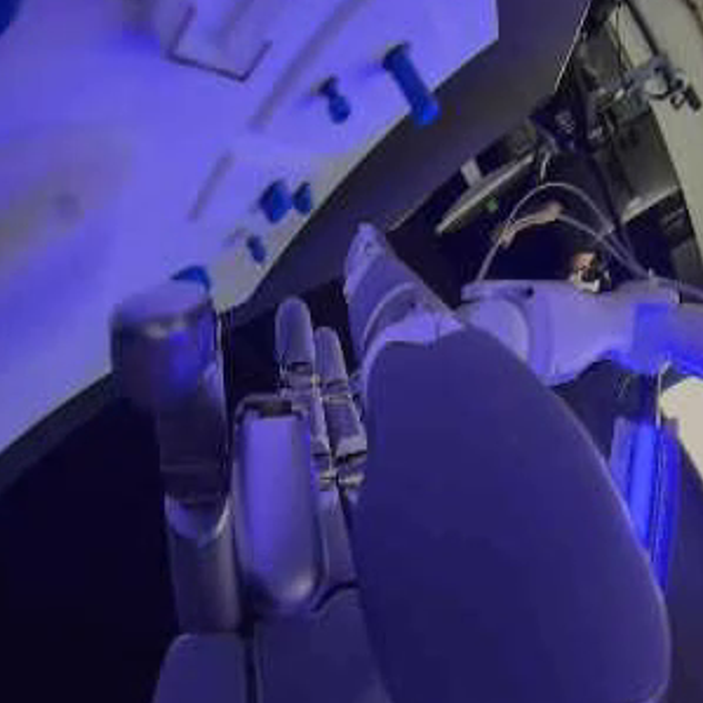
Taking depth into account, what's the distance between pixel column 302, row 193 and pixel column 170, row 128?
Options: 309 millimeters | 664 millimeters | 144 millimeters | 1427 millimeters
144 millimeters
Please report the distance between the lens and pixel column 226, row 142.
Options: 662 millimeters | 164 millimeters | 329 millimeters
164 millimeters
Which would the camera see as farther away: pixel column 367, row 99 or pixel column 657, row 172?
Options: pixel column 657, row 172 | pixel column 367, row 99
pixel column 657, row 172
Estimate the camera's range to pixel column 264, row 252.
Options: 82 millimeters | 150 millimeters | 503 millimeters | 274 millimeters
274 millimeters
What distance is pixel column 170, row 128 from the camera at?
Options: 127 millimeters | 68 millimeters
127 millimeters
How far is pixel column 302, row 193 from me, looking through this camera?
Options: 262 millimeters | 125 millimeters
262 millimeters
